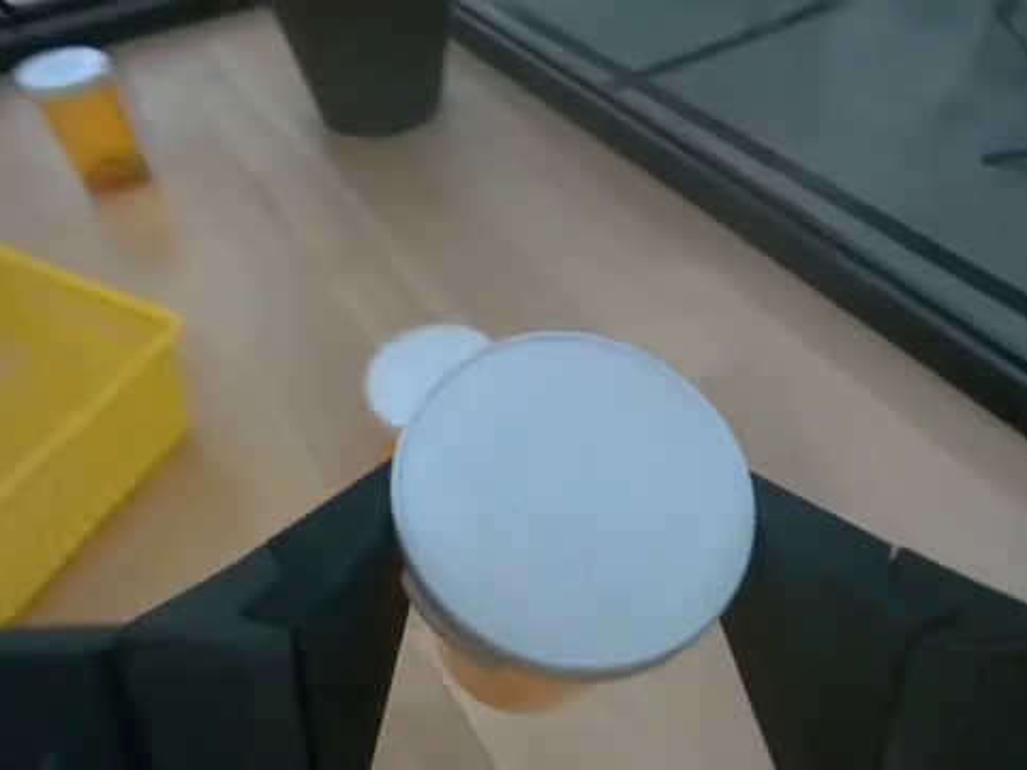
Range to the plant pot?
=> Approx. 38.4 cm.
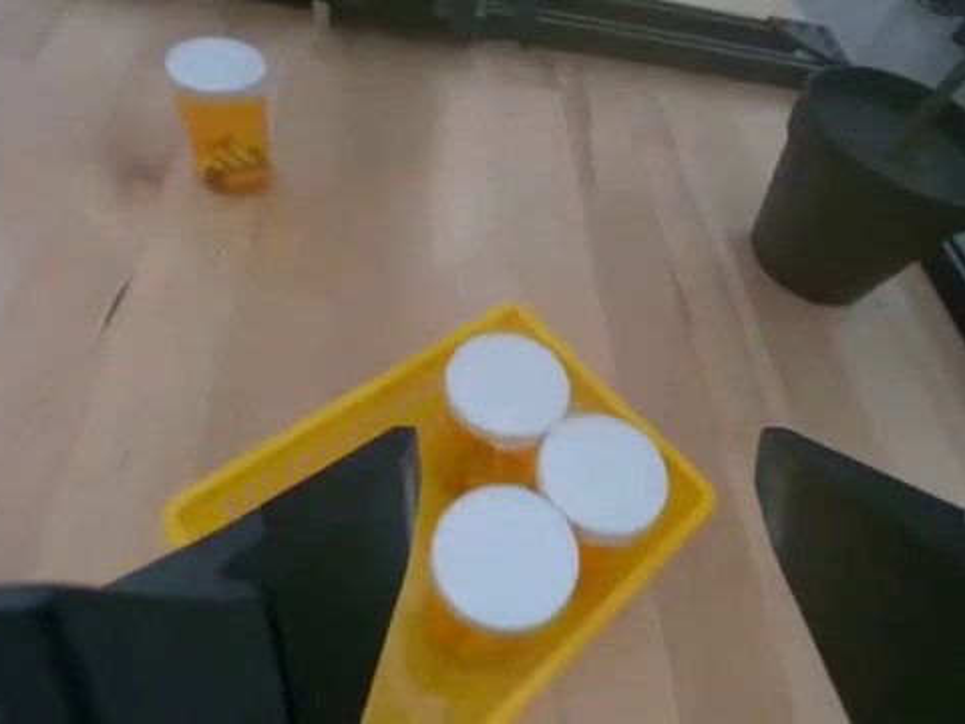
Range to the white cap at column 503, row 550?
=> Approx. 20.1 cm.
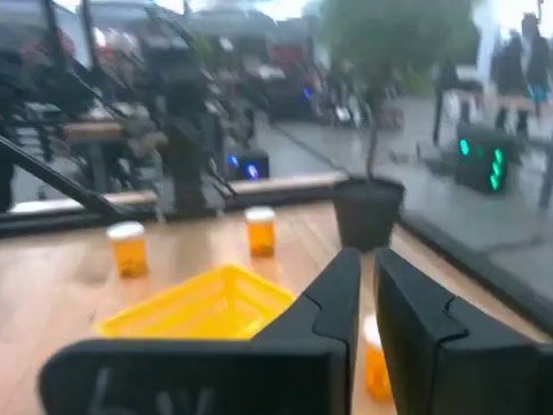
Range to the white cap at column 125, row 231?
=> Approx. 51.2 cm.
